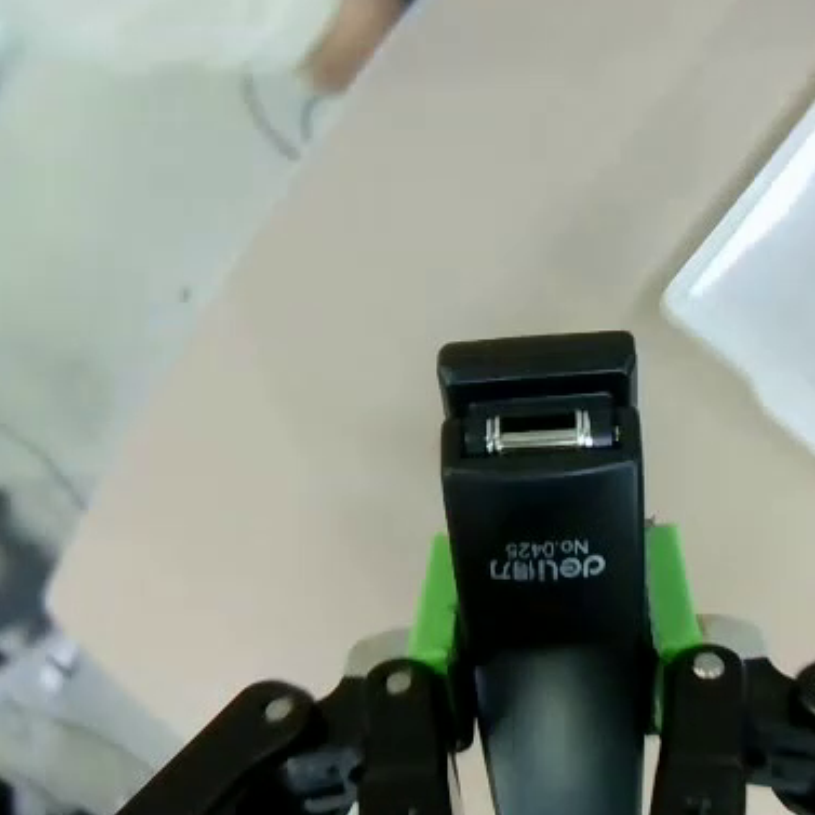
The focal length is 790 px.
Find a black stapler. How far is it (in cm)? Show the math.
Position in the image: (543, 535)
Opposite edges: (458, 597), (648, 583)
Apparent size = √((648 − 458)² + (597 − 583)²) = 191 px
Actual size ≈ 2.7 cm
Depth = focal length × actual size / apparent size = 790 × 2.7 / 191 = 11.2 cm
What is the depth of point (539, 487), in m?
0.104
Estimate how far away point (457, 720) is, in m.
0.107
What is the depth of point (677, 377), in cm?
43.1
